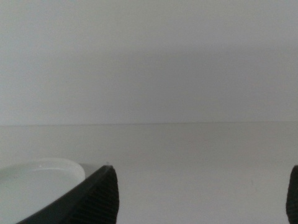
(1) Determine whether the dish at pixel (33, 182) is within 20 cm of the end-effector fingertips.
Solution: no
